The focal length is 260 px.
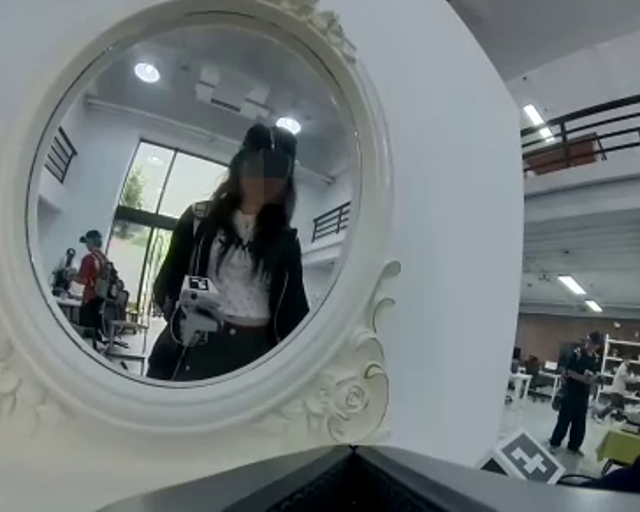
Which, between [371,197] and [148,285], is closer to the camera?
[148,285]

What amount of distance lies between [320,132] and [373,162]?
97 mm

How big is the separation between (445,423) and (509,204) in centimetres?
66.7

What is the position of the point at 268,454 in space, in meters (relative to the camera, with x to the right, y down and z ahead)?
(-0.080, 0.268, 0.300)

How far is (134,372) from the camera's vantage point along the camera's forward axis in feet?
0.883

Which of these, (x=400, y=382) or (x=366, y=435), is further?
(x=400, y=382)

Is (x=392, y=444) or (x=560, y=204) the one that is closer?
(x=392, y=444)

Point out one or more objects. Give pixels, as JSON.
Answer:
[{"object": "mirror", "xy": [203, 182]}]

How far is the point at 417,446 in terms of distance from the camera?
16.62 inches

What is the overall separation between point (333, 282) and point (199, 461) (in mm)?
308

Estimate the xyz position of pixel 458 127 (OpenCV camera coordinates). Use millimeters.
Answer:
(324, -329, 587)

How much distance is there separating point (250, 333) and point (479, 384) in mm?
591

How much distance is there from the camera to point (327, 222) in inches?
16.34

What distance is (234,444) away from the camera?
0.934ft

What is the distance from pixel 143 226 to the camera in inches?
12.27

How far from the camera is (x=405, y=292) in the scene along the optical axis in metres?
0.439

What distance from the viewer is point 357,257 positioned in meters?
0.401

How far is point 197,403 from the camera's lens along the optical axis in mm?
271
